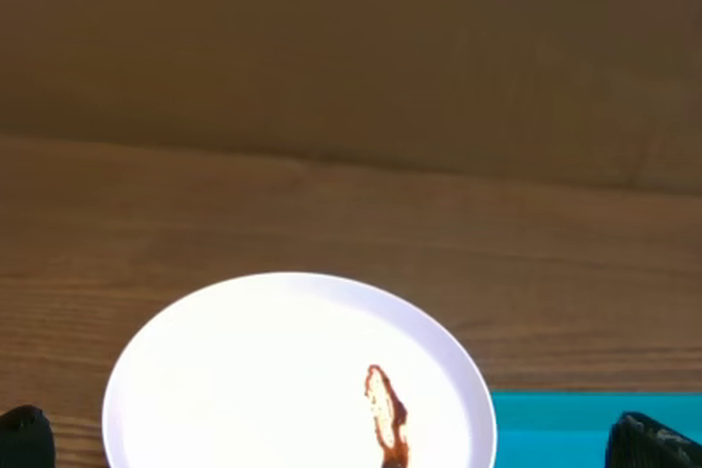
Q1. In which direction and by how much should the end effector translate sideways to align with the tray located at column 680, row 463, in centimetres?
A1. right by 4.8 cm

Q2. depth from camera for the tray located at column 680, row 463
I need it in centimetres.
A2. 7.7 cm

